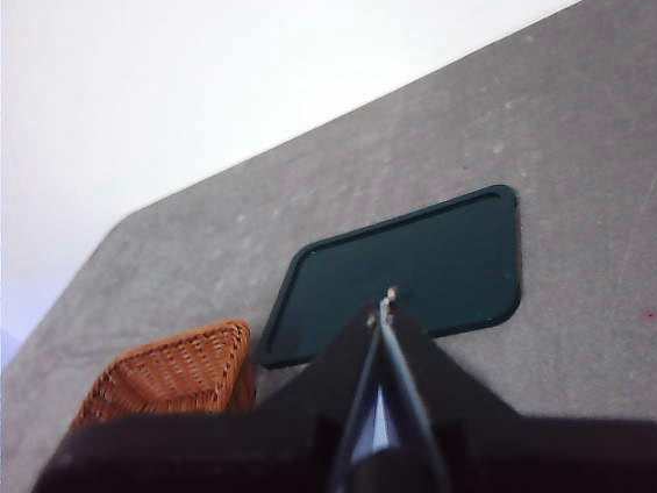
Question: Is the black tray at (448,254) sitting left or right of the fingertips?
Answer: right

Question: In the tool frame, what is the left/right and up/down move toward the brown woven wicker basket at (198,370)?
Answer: left 177 mm and down 256 mm

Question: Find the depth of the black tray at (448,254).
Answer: 478 mm

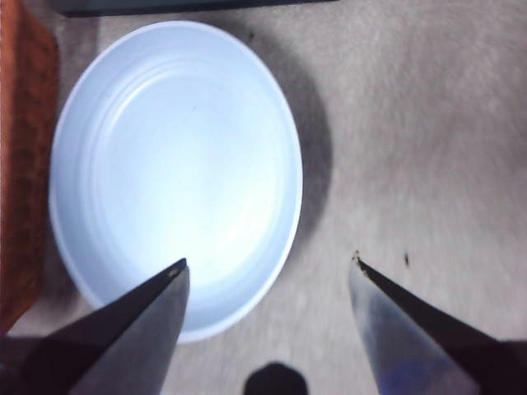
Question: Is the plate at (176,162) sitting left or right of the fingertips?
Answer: left

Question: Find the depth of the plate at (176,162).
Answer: 264 mm

